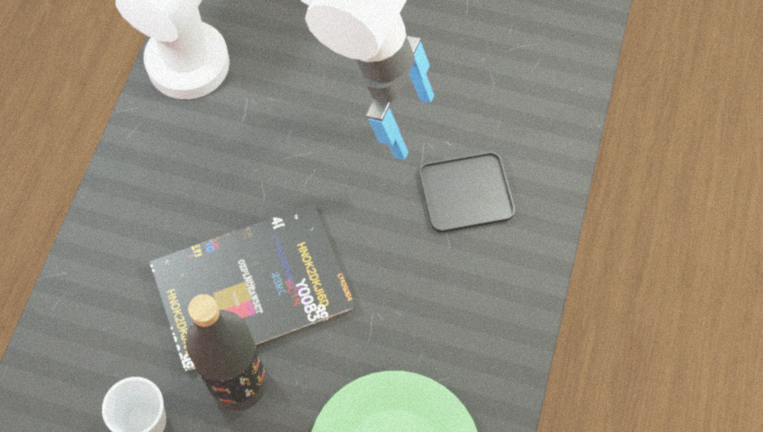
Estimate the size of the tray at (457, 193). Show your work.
Physical span ≈ 12.2 cm
Edge pixels: (424, 199), (508, 184)
Apparent span = √((508 - 424)² + (199 - 184)²) = 85 px
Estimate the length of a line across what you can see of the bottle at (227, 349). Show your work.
Physical span ≈ 7.2 cm
Edge pixels: (195, 367), (251, 336)
Apparent span = √((251 - 195)² + (367 - 336)²) = 64 px
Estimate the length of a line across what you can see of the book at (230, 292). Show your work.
Physical span ≈ 23.9 cm
Edge pixels: (168, 316), (334, 255)
Apparent span = √((334 - 168)² + (316 - 255)²) = 177 px
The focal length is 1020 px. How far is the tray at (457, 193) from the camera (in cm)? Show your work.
Distance from the camera = focal length · physical span / apparent span = 1020 · 12.2 / 85 = 146.4 cm
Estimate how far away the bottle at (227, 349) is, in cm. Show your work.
Distance from the camera = focal length · physical span / apparent span = 1020 · 7.2 / 64 = 114.8 cm
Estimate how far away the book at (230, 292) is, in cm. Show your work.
Distance from the camera = focal length · physical span / apparent span = 1020 · 23.9 / 177 = 137.7 cm
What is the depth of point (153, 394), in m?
1.30
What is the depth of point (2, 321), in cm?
213.5
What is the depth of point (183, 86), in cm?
149.9
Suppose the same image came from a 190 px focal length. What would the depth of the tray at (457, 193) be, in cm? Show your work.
Distance from the camera = focal length · physical span / apparent span = 190 · 12.2 / 85 = 27.3 cm
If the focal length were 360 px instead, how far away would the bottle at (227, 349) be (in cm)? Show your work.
Distance from the camera = focal length · physical span / apparent span = 360 · 7.2 / 64 = 40.5 cm
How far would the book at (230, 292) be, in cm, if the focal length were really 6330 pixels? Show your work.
Distance from the camera = focal length · physical span / apparent span = 6330 · 23.9 / 177 = 854.7 cm
